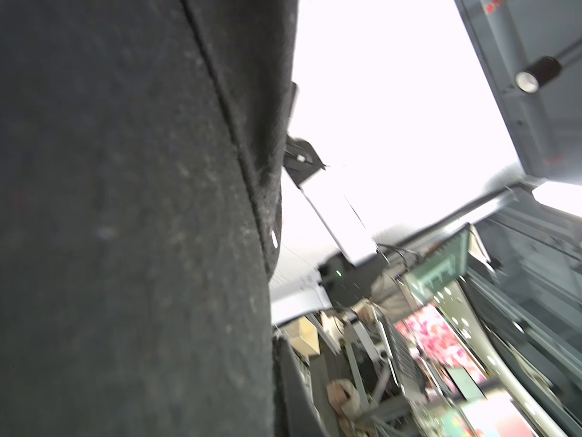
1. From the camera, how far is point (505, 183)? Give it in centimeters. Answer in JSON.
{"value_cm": 78.2}
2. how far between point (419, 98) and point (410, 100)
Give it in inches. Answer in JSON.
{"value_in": 0.9}
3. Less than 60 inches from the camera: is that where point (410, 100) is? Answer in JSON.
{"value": true}
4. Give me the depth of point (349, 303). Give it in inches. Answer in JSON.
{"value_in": 18.9}
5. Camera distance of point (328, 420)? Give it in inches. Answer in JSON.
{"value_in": 113.6}
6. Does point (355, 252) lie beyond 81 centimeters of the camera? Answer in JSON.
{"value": false}
